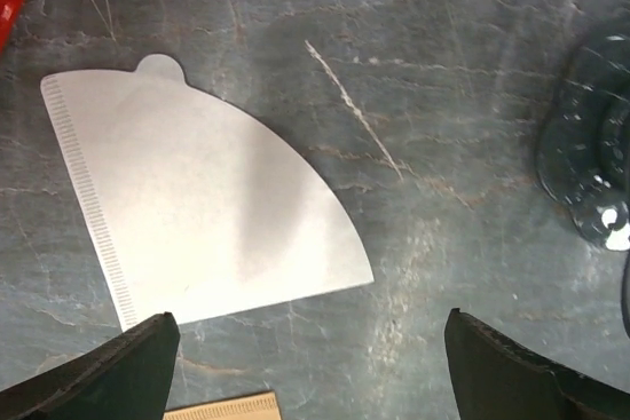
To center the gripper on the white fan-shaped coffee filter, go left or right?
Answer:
left
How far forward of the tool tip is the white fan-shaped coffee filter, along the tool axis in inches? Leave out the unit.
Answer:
2.9
